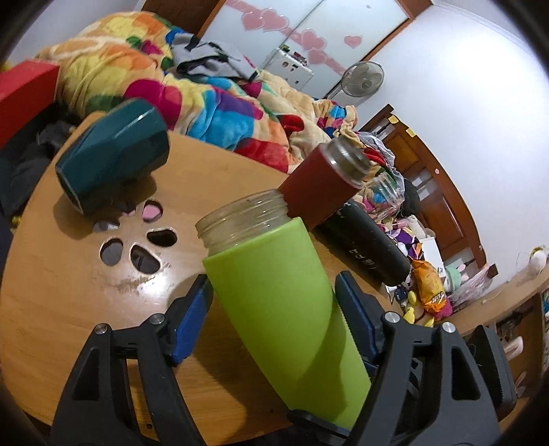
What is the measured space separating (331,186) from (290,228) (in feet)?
0.312

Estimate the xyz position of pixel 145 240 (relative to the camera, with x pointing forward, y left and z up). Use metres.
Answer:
(0.149, 0.106, -0.015)

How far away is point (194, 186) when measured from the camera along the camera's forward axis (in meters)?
0.213

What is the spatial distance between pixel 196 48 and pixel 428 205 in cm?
144.7

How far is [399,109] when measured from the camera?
1.330 meters

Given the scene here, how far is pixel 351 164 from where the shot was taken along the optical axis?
0.169 meters

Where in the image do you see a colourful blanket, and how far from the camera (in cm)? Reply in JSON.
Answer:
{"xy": [206, 96], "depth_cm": 39.2}

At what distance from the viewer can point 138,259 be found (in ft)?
0.453

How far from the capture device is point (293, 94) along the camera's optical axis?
916 mm

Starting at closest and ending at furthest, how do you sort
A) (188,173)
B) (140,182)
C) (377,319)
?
1. (377,319)
2. (140,182)
3. (188,173)

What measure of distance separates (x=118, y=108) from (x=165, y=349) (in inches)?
6.73

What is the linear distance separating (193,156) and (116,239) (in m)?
0.143

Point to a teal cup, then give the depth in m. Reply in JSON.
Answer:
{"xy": [113, 154], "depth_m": 0.109}

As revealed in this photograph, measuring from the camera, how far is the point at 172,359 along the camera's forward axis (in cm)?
5.8

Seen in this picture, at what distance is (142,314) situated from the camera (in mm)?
117

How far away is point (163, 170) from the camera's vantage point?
0.199 m

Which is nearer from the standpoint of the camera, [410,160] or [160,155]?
[160,155]

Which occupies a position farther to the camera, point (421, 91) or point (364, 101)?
point (364, 101)

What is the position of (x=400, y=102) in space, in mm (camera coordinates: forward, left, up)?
(1316, -1046, 991)
